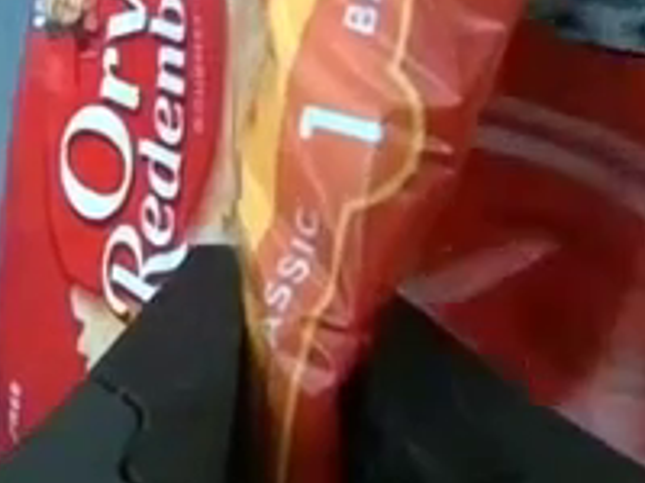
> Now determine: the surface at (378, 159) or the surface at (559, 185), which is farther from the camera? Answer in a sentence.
Of the pair the surface at (378, 159) and the surface at (559, 185), the one farther out is the surface at (559, 185).
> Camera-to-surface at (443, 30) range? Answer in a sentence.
From where the picture was taken, the surface at (443, 30) is about 81 mm away.
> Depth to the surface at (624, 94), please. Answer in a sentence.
The z-distance from the camera to the surface at (624, 94) is 119 mm.
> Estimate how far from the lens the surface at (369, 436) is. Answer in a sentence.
The camera sees the surface at (369, 436) at a depth of 83 mm.
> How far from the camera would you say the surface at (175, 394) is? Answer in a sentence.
The depth of the surface at (175, 394) is 73 mm.
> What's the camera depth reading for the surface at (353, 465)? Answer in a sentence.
Along the camera's viewing axis, the surface at (353, 465) is 88 mm out.
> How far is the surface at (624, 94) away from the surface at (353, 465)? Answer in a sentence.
The Euclidean distance from the surface at (624, 94) to the surface at (353, 465) measures 55 mm.
